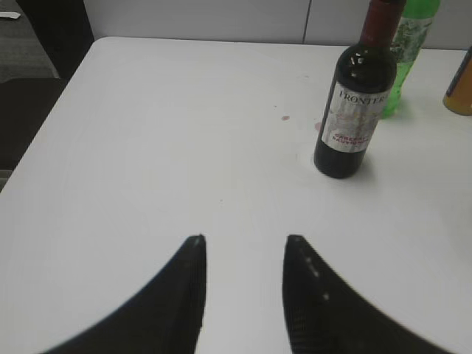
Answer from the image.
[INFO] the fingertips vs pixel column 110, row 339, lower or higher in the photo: Higher.
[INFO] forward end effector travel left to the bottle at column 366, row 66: 10 inches.
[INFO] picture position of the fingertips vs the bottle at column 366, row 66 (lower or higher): Lower.
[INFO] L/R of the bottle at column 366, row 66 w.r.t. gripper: Right.
